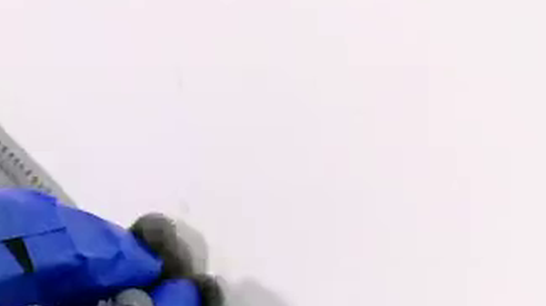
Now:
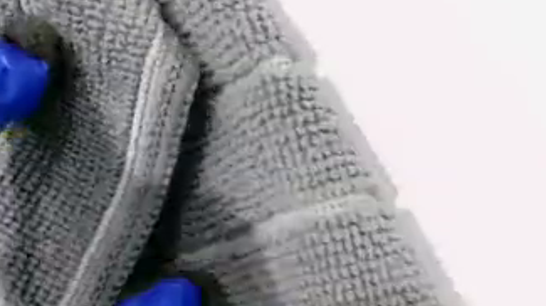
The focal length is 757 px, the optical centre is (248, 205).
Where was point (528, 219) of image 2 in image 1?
out of view
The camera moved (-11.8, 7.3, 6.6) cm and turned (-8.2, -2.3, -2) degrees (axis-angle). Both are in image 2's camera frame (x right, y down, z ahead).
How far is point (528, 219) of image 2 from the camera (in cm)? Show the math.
Match in image 1: out of view, so can't triangulate
Depth: about 11.3 cm
